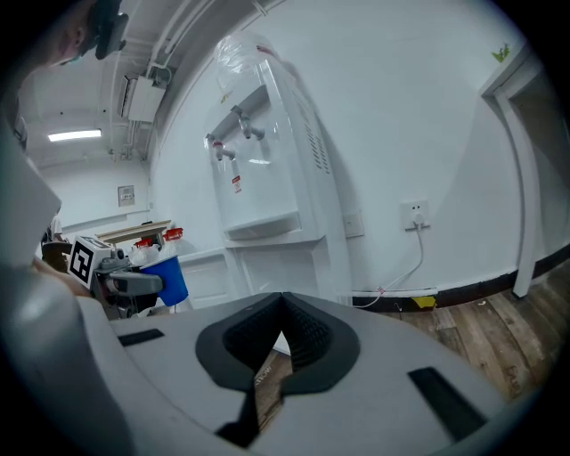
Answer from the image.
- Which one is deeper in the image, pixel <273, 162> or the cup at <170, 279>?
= pixel <273, 162>
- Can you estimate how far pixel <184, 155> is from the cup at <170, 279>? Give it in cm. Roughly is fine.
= 149
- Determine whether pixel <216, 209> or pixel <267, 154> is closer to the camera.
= pixel <267, 154>
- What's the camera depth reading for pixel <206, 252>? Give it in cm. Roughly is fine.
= 40
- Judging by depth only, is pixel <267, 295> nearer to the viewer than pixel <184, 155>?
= Yep.
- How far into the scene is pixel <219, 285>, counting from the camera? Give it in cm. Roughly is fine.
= 43
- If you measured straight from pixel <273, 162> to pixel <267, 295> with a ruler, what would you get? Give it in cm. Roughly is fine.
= 26
